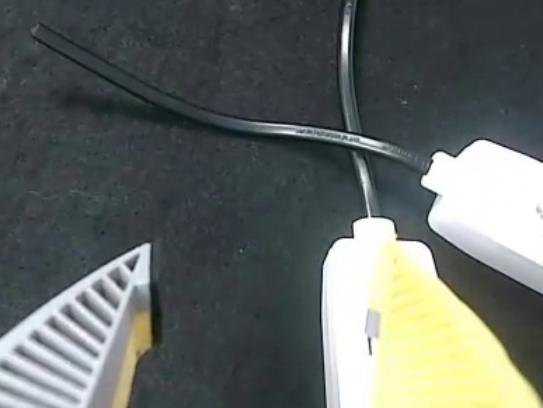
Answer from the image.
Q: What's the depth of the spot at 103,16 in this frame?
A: 21.0 centimetres
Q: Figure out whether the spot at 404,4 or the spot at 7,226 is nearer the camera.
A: The spot at 7,226
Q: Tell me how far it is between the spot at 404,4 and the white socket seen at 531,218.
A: 8.7 centimetres
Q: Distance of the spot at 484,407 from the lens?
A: 9.2 centimetres
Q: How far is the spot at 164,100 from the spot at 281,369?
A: 8.9 centimetres
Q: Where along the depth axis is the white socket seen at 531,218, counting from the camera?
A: 18.8 centimetres
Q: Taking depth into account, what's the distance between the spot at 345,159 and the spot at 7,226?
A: 10.7 centimetres
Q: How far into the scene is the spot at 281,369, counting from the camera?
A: 18.5 centimetres
